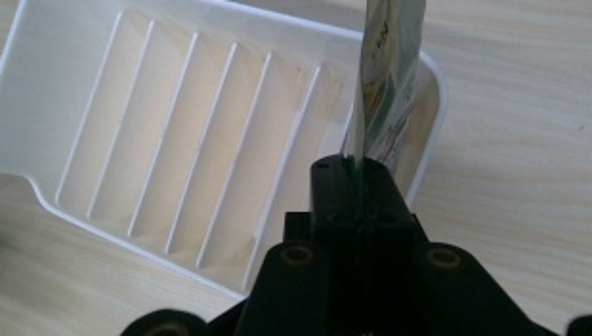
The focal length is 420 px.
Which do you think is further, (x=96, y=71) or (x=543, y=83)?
(x=96, y=71)

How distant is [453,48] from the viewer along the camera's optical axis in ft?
0.829

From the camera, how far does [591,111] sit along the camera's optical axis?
9.07 inches

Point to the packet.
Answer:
(388, 71)

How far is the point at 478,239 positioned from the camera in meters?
0.243

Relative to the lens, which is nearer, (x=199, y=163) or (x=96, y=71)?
(x=199, y=163)

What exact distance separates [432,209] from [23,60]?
25.3cm

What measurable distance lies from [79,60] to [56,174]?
7.6 cm

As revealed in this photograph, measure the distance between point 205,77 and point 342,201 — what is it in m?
0.173

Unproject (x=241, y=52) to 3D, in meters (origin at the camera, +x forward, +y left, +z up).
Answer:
(0.227, 0.030, 0.064)

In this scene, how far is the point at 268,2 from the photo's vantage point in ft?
0.941

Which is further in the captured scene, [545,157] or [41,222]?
[41,222]

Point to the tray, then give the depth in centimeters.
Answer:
(14, 100), 23.7 centimeters

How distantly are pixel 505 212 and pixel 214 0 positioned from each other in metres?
0.197

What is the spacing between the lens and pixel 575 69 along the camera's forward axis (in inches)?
9.20

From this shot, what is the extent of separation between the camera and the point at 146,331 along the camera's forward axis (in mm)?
58

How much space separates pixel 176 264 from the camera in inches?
9.30

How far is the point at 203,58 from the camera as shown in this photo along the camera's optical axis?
0.234m

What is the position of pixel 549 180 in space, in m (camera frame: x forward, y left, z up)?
(0.235, -0.145, -0.007)
